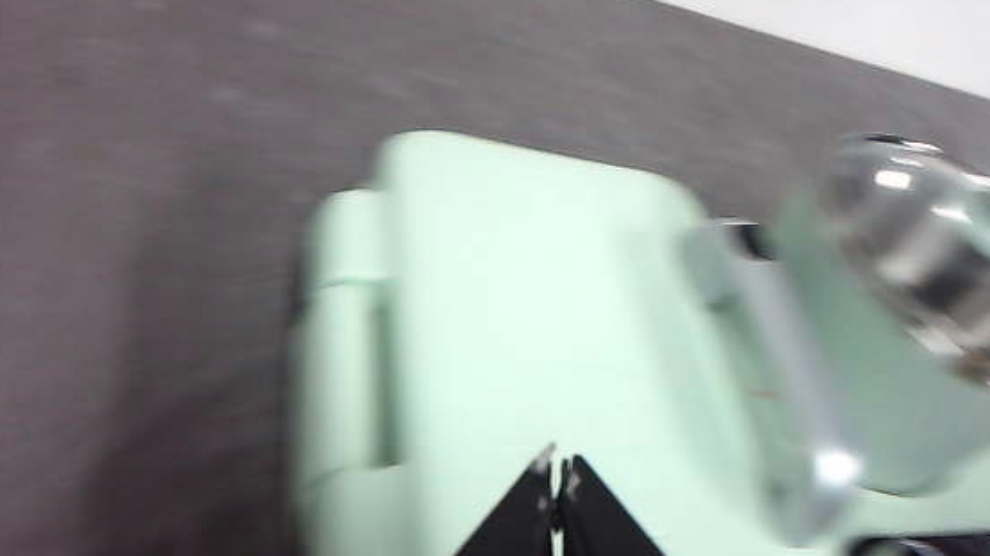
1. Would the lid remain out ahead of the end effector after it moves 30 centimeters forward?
no
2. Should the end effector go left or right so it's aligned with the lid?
right
